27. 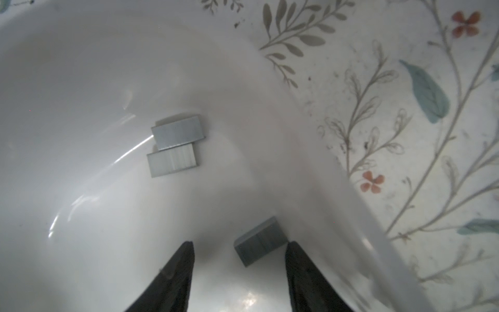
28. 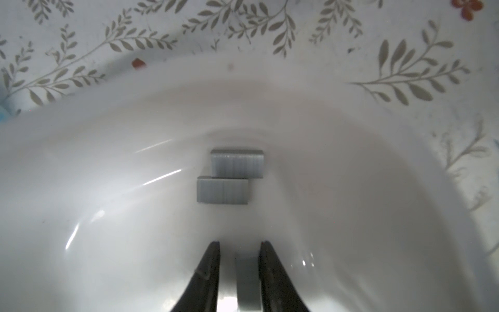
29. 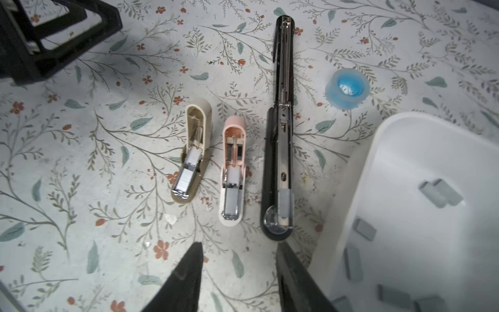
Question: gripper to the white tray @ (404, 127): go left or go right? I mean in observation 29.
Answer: Right.

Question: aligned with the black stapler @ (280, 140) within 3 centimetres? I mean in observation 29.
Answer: No.

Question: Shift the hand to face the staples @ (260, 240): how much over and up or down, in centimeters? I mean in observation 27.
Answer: Right 1.2 centimetres, then up 0.2 centimetres.

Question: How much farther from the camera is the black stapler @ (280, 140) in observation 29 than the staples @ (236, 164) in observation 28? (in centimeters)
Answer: 10.9 centimetres.

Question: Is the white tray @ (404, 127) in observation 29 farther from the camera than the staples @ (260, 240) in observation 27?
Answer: Yes.

